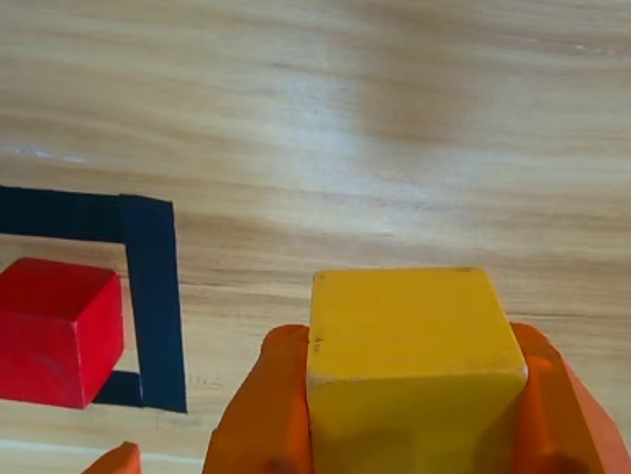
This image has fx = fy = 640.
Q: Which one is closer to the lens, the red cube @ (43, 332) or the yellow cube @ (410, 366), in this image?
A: The yellow cube.
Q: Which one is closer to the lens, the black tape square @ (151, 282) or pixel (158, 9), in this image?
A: Pixel (158, 9).
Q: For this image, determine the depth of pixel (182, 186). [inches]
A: Around 10 in.
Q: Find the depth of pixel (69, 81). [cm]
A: Around 24 cm.
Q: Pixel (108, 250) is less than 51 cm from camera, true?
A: Yes.
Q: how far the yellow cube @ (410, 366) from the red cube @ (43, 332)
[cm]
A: Around 16 cm.
